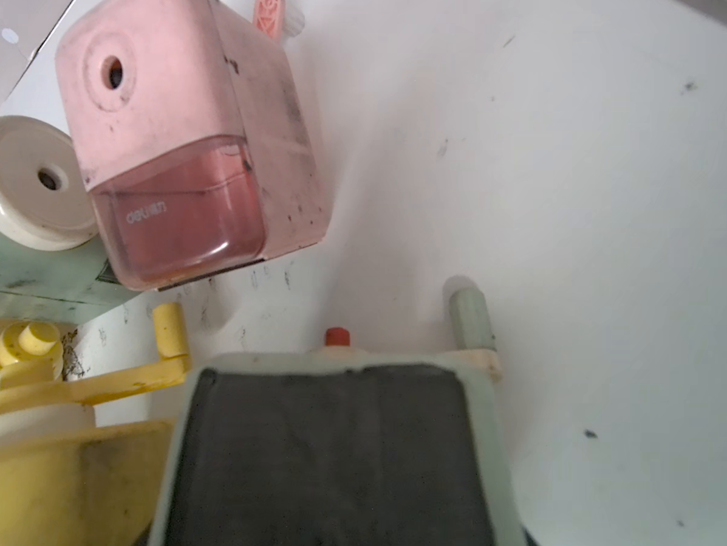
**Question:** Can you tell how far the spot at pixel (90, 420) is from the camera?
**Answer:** 12.0 centimetres

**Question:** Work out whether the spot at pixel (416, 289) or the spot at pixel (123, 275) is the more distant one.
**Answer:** the spot at pixel (416, 289)

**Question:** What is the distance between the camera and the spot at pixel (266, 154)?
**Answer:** 12.3 centimetres

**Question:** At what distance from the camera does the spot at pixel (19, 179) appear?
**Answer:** 13.4 centimetres

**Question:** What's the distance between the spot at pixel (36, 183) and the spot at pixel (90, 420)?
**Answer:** 8.3 centimetres

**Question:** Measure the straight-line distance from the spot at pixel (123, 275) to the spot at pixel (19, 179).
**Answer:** 5.5 centimetres

